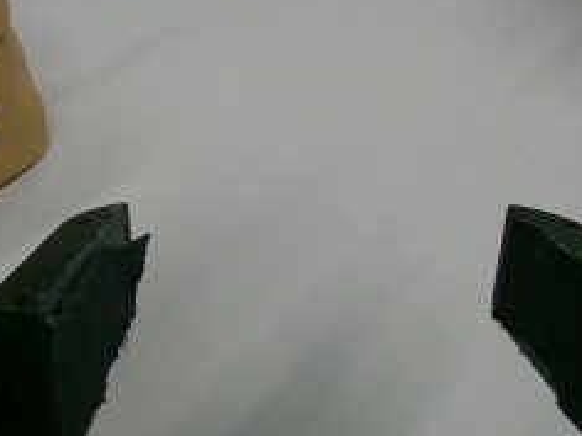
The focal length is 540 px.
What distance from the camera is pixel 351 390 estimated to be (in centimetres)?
17.8

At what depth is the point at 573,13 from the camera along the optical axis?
0.326 metres

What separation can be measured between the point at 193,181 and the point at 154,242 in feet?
0.109

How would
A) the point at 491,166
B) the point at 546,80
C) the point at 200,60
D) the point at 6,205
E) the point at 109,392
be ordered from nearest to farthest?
the point at 109,392, the point at 6,205, the point at 491,166, the point at 200,60, the point at 546,80

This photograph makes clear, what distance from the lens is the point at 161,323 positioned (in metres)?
0.184

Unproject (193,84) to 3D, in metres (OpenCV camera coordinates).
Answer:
(-0.047, -0.064, 0.255)

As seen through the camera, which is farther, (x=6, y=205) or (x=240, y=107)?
(x=240, y=107)

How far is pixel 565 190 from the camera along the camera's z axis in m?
0.241

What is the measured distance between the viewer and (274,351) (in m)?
0.183

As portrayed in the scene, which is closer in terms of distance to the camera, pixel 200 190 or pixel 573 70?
pixel 200 190

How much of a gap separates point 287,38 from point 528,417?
0.208 meters

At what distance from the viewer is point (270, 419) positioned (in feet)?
0.558

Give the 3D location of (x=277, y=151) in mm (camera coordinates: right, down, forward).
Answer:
(-6, -29, 236)

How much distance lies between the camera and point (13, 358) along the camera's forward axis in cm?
6.5

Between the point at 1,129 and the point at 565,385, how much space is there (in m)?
0.188

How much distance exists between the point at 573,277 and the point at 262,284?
0.129 m

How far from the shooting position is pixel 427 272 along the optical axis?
8.23 inches

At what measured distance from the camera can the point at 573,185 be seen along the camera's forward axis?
24.4 cm

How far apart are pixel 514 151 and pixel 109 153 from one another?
0.183m

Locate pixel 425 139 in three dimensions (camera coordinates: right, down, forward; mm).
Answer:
(62, -37, 251)

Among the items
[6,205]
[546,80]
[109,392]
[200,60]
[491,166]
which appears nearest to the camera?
[109,392]

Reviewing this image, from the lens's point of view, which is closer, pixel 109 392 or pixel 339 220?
pixel 109 392
